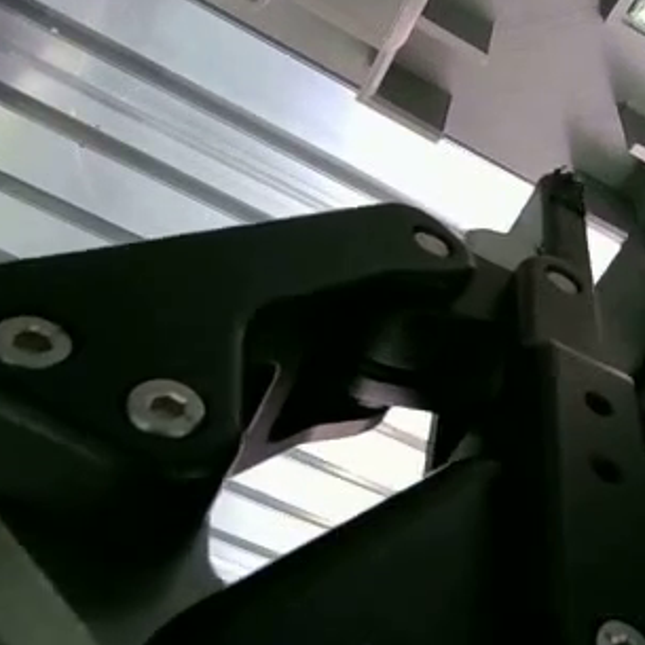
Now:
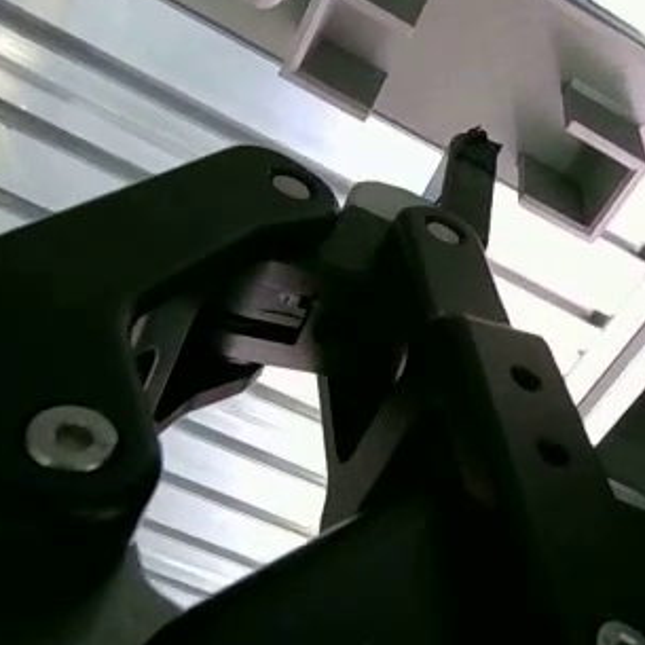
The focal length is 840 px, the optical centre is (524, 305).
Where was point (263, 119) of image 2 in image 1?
[331, 139]
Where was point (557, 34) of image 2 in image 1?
[615, 58]
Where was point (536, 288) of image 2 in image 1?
hidden
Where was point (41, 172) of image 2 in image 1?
[111, 189]
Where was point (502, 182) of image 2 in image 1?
hidden
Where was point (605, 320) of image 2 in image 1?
out of view
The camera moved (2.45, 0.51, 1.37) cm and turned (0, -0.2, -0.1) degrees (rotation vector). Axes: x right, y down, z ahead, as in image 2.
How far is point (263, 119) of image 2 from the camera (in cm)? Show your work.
Match in image 1: (331, 139)
Lens distortion: small
Without the rotation = (331, 139) rotated by (0, 0.2, 0.1) degrees = (334, 139)
Shift in x = 334 - 263 = 71 px
Pixels from centre = 334 - 524 = -190 px
Depth = (focal length * move right - pixels from centre * move ahead) / shift = (840 * 2.45 - (-190) * 1.37) / 71 = (2058 - (-260.3)) / 71 = 2318.3 / 71 = 32.7 cm
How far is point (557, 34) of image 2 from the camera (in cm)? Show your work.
Match in image 1: (615, 58)
Lens distortion: small
Without the rotation = (615, 58) rotated by (0, 0.2, 0.1) degrees = (618, 58)
Shift in x = 618 - 557 = 61 px
Pixels from centre = 618 - 524 = 94 px
Depth = (focal length * move right - pixels from centre * move ahead) / shift = (840 * 2.45 - 94 * 1.37) / 61 = (2058 - 128.78) / 61 = 1929.22 / 61 = 31.6 cm
